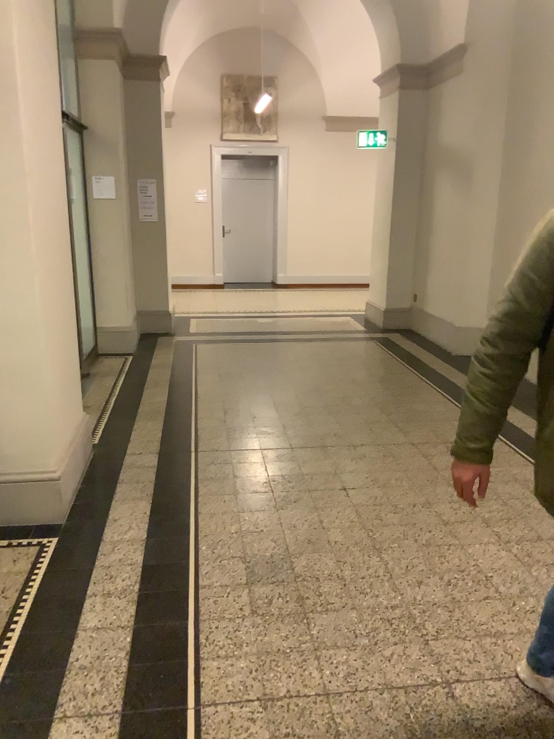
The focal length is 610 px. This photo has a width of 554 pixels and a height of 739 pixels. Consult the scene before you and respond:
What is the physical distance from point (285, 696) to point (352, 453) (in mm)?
2013

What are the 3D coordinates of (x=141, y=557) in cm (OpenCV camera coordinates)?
(-59, 86, 268)

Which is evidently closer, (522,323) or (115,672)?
(522,323)

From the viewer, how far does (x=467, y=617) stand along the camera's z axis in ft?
7.59

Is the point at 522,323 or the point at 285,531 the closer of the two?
the point at 522,323

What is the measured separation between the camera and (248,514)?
3068 millimetres

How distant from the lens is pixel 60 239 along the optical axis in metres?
3.11

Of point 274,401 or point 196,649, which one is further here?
point 274,401

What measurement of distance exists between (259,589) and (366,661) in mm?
547

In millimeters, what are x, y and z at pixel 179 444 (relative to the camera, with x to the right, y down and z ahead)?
(-620, 532, 3916)

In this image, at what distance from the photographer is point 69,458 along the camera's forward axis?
311cm

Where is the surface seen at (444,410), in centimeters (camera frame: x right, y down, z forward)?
(131, 38, 476)

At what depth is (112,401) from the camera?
15.2 ft

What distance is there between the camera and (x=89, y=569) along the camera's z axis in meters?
2.58

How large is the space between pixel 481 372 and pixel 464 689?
1.11 metres

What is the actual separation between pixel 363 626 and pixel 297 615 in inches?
9.8

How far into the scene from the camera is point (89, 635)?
7.18ft

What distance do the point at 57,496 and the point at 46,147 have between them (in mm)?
1669

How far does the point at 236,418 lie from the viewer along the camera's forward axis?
4.42 metres

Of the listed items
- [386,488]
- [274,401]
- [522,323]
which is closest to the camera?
[522,323]

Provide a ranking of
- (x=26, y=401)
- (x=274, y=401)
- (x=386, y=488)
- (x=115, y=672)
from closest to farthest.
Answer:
(x=115, y=672), (x=26, y=401), (x=386, y=488), (x=274, y=401)

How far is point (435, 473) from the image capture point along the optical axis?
141 inches

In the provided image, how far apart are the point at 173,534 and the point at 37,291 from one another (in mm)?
1286
